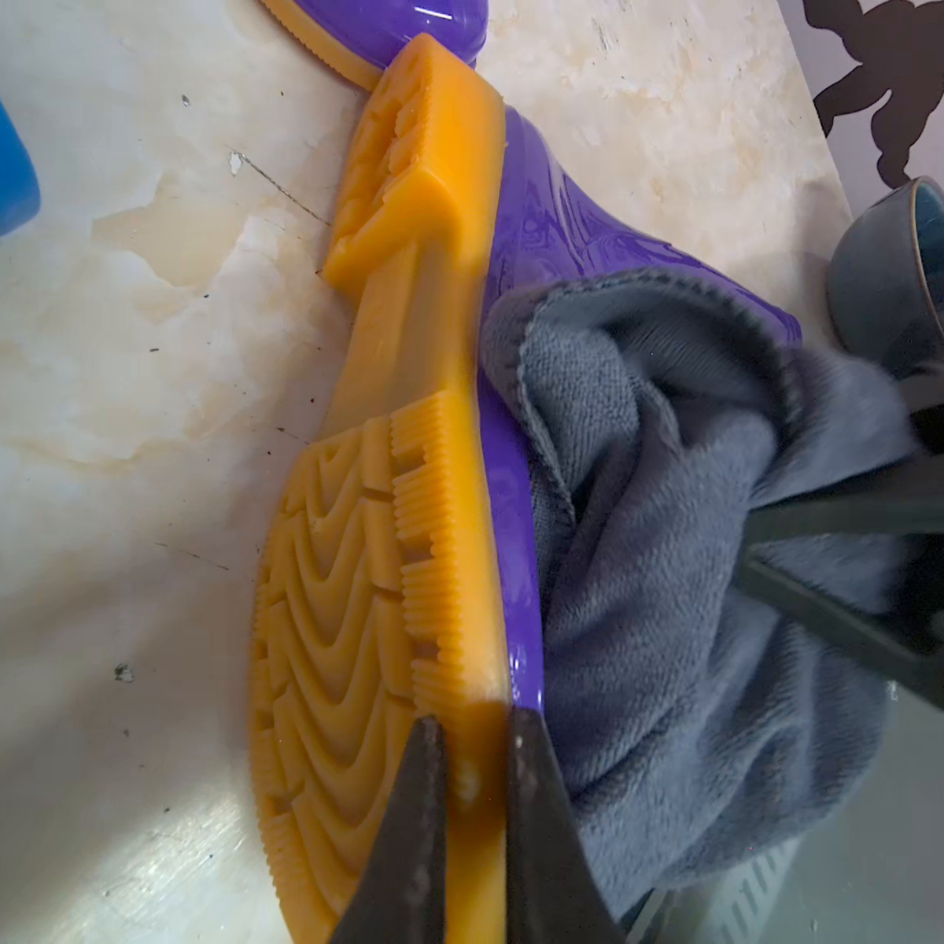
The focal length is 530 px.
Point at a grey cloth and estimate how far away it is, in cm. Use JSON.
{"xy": [713, 719], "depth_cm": 12.8}
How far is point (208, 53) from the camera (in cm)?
16.9
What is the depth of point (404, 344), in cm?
13.2
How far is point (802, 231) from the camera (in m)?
0.41
